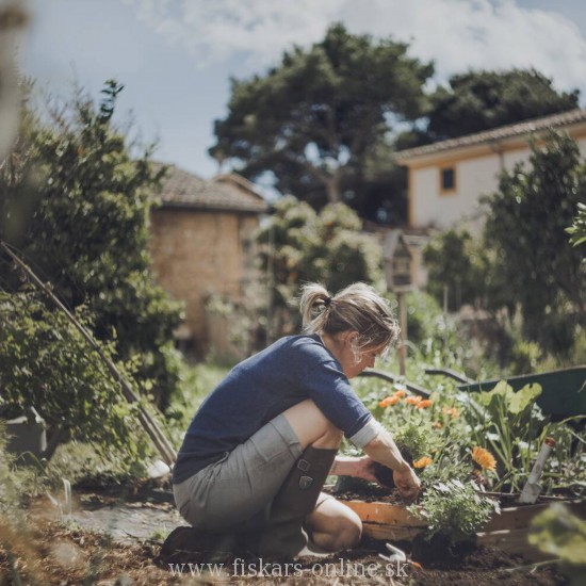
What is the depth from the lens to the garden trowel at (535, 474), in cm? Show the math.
Opposite edges: (552, 437), (523, 504)
Physical span across the line of sight ~ 34.2 cm
Span in the image = sqrt((552 - 523)**2 + (504 - 437)**2) = 73 px
Focal length ~ 700 px
Distance from the camera = focal length * physical span / span in the image = 700 * 34.2 / 73 = 327.9 cm
